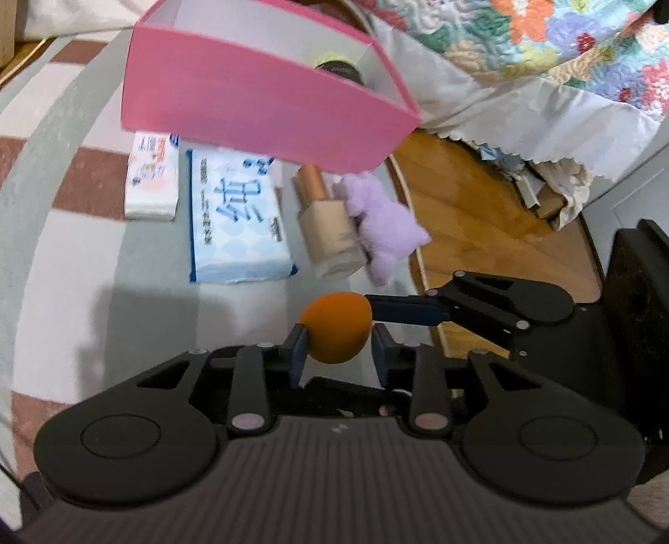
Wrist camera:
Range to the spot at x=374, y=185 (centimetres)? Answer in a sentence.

From the lens, the spot at x=374, y=185 is about 31.6 centimetres away.

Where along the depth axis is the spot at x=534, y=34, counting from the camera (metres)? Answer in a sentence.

The camera sees the spot at x=534, y=34 at a depth of 0.336 metres.

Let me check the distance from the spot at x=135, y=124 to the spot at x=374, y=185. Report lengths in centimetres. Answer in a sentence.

A string stretched from the spot at x=135, y=124 to the spot at x=374, y=185 would measure 24.5 centimetres.

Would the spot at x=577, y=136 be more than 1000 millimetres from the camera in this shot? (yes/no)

No.

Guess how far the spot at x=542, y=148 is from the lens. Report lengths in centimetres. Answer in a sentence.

The estimated depth of the spot at x=542, y=148 from the camera is 53.7 centimetres.

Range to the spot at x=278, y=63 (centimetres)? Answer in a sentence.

From the lens, the spot at x=278, y=63 is about 20.5 centimetres away.

